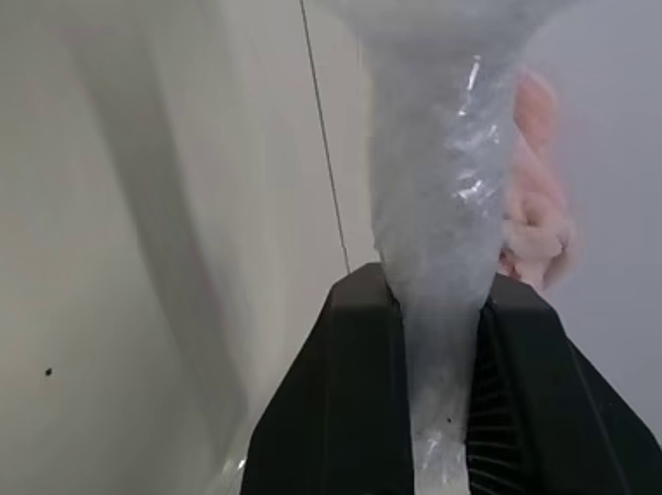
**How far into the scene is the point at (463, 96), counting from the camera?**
~6.9 centimetres

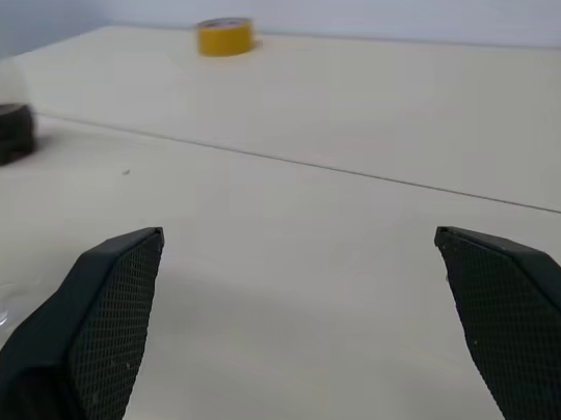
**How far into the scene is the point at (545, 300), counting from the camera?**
~6.8 centimetres

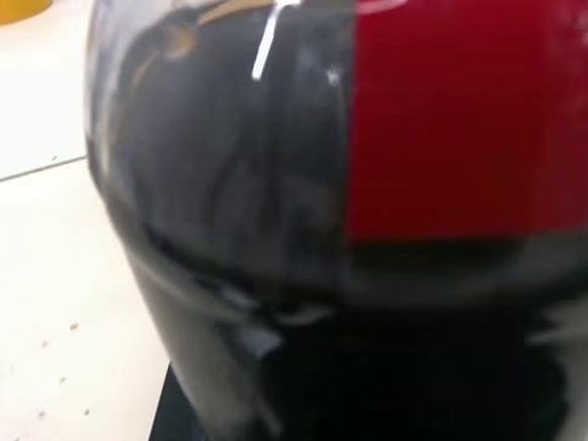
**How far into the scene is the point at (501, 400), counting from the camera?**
~9.3 centimetres

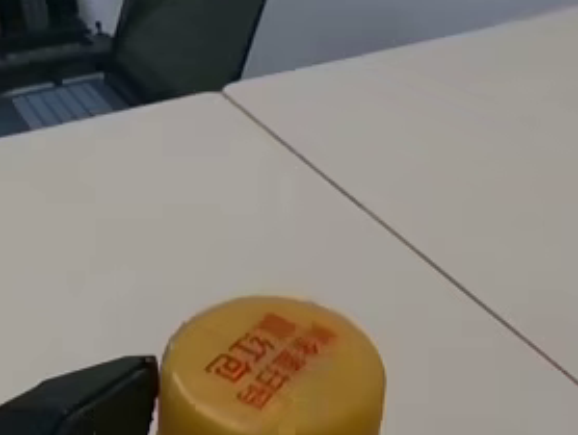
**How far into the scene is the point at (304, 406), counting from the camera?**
~9.1 centimetres

